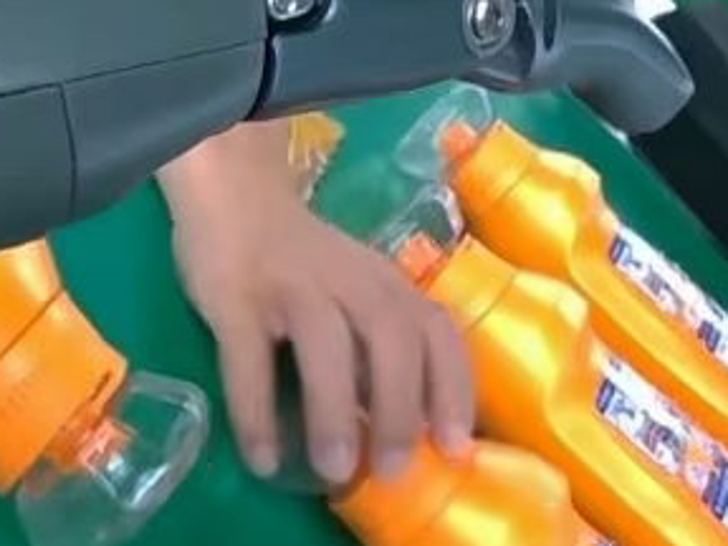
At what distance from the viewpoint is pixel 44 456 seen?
0.281 meters

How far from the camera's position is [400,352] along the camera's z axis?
371 millimetres

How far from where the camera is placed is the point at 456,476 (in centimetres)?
37.2

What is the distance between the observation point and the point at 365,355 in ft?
1.228

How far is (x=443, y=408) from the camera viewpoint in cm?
37.8

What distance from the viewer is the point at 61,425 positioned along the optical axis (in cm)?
27.9

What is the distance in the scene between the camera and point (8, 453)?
0.906 ft

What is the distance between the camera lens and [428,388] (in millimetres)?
380

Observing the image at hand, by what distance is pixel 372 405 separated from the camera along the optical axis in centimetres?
37.4
